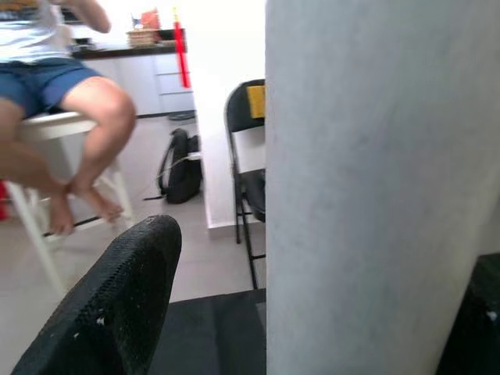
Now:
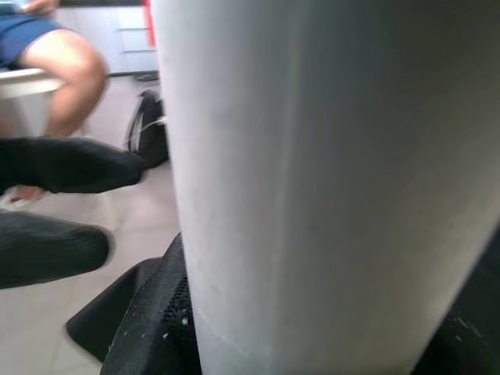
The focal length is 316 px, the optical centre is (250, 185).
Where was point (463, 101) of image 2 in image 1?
out of view
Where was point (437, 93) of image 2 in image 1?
out of view
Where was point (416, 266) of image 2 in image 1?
out of view
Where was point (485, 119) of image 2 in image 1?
out of view
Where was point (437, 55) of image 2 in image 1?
out of view
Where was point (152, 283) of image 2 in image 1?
on the gripper
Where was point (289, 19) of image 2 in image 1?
out of view
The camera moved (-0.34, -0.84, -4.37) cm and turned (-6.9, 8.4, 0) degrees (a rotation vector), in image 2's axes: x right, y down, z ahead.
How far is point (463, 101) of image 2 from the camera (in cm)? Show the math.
Same point in image 1: out of view, so can't triangulate
Depth ~ 4.3 cm
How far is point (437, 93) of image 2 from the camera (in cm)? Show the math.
Same point in image 1: out of view, so can't triangulate
Depth ~ 4.3 cm
